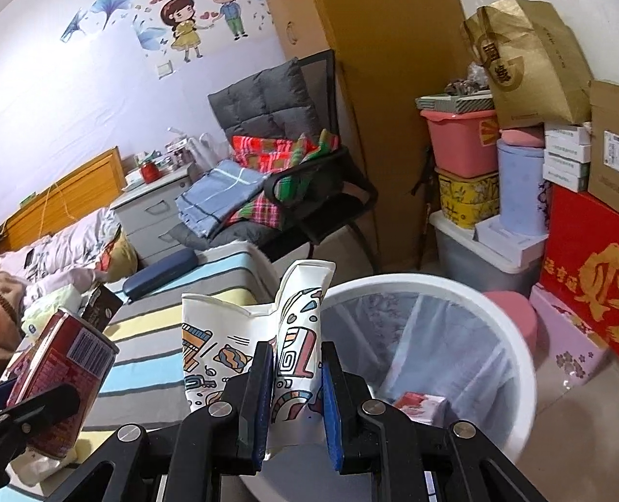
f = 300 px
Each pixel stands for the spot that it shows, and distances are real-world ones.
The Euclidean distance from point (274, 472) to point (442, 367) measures 19.7 cm.
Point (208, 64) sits 132.0 cm from the camera.
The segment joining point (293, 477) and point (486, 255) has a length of 79.9 cm.
